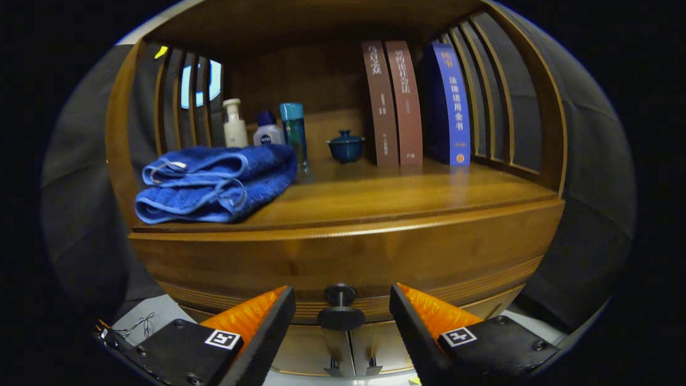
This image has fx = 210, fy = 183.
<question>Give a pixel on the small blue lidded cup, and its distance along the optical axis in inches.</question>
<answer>(346, 147), 14.1in</answer>
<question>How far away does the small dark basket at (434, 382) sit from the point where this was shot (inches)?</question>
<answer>No small dark basket in view, so I can't say.</answer>
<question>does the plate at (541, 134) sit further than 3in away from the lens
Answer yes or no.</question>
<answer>I'd need a view that shows the plate, and this one doesn't.</answer>
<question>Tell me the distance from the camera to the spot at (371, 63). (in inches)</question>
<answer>10.7in</answer>
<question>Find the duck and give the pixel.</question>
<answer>I can't see the duck here.</answer>
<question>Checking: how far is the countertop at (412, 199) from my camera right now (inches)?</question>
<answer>6.9in</answer>
